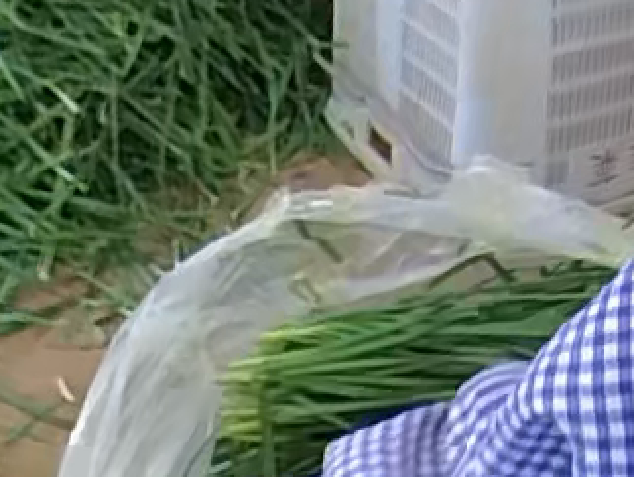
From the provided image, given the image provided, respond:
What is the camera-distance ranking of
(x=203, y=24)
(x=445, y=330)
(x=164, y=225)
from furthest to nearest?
(x=203, y=24)
(x=164, y=225)
(x=445, y=330)

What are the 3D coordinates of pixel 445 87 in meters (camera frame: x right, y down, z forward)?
(0.150, -0.175, 1.348)

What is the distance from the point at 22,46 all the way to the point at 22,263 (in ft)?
1.039

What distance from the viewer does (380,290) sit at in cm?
107.8

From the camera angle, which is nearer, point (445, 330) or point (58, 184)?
point (445, 330)

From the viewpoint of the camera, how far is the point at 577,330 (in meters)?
0.290

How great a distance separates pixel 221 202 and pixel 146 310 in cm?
69.7

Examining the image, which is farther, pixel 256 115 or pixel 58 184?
pixel 256 115

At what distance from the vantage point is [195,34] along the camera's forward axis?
166.2 cm

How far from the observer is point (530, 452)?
311 millimetres

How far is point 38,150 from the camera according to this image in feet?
5.049

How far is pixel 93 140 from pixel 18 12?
0.692ft

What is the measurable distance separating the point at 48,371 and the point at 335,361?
1.763 ft

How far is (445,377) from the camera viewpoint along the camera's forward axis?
0.892 m

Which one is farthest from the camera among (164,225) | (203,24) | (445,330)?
(203,24)

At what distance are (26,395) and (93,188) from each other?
1.055 ft

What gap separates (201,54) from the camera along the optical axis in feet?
5.461

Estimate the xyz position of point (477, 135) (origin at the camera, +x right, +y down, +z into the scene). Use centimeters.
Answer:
(18.3, -11.8, 132.0)

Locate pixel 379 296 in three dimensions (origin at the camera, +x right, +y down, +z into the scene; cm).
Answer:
(5.7, 5.4, 108.0)

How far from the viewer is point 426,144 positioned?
4.643 feet

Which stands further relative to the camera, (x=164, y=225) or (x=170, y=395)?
(x=164, y=225)

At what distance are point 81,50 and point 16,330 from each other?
1.341 ft

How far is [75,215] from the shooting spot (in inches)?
58.67
